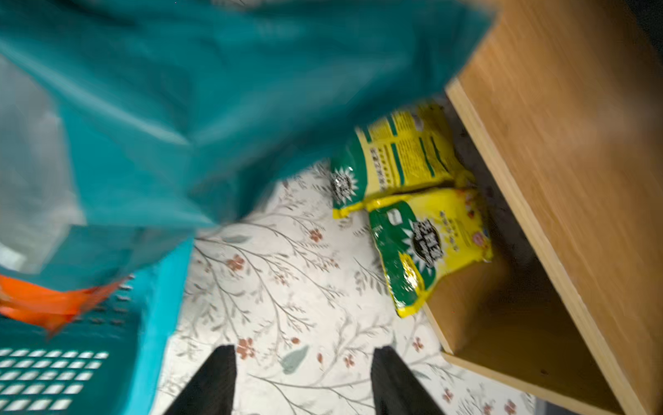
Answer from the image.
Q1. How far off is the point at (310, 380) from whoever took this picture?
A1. approximately 11.0 in

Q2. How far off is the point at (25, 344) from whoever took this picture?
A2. approximately 7.5 in

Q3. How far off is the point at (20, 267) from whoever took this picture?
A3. approximately 3.8 in

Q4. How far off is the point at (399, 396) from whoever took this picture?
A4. approximately 3.2 in

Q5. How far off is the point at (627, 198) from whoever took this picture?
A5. approximately 8.9 in

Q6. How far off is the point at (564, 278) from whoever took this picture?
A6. approximately 7.4 in

